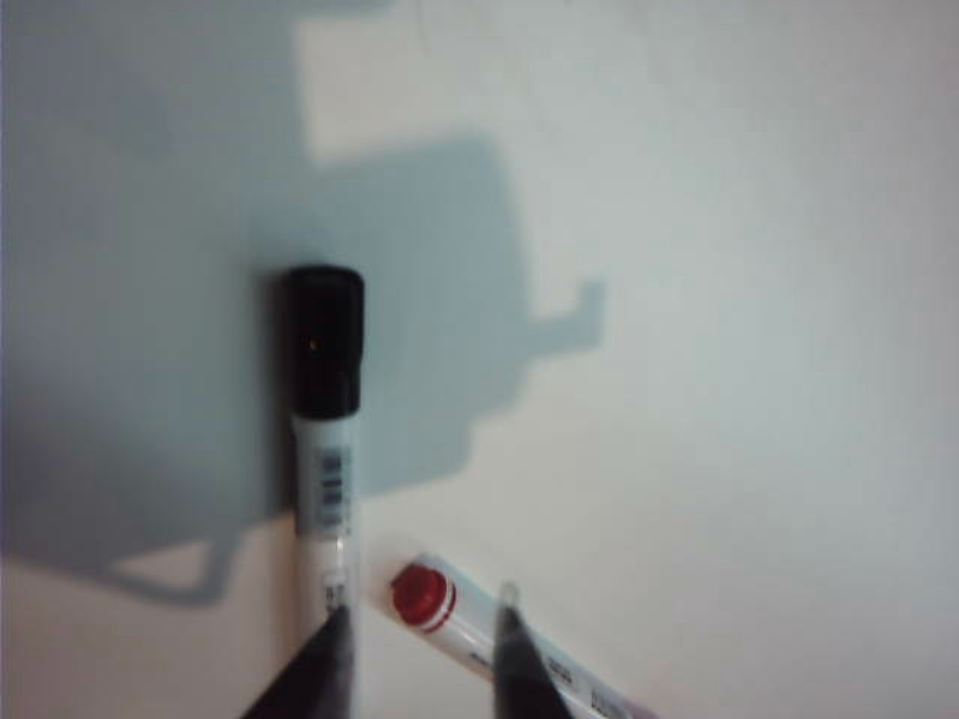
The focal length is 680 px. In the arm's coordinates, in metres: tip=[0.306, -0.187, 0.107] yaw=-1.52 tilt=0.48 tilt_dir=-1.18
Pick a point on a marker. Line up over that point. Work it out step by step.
Marker: at (438, 599)
Spot straight below the gripper: (324, 443)
Gap right in the image ≈ 0.026 m
Gap up in the image ≈ -0.051 m
Image right, in the arm's axes = (cos(yaw), sin(yaw)) = (cos(-1.52), sin(-1.52)) = (0.051, -0.999)
Image up, in the arm's axes = (-sin(yaw), cos(yaw)) = (0.999, 0.051)
Move = gap right × image right + gap up × image up = 0.026 × (0.051, -0.999) + (-0.051) × (0.999, 0.051) = (-0.050, -0.029) m
New position = tip + move = (0.306, -0.187) + (-0.050, -0.029) = (0.256, -0.216) m
Distance to move = √((-0.050)² + (-0.029)²) = 0.058 m
Already lined up (within 0.02 m)? 0.058 ≥ 0.02, so no
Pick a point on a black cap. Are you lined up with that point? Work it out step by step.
Black cap: at (324, 291)
Spot straight below the gripper: (324, 443)
Gap right in the image ≈ 0.002 m
Gap up in the image ≈ 0.034 m
Image right, in the arm's axes = (cos(yaw), sin(yaw)) = (cos(-1.52), sin(-1.52)) = (0.051, -0.999)
Image up, in the arm's axes = (-sin(yaw), cos(yaw)) = (0.999, 0.051)
Move = gap right × image right + gap up × image up = 0.002 × (0.051, -0.999) + 0.034 × (0.999, 0.051) = (0.034, 0.000) m
New position = tip + move = (0.306, -0.187) + (0.034, 0.000) = (0.340, -0.187) m
Distance to move = √(0.034² + 0.000²) = 0.034 m
Lined up (within 0.02 m)? 0.034 ≥ 0.02, so no
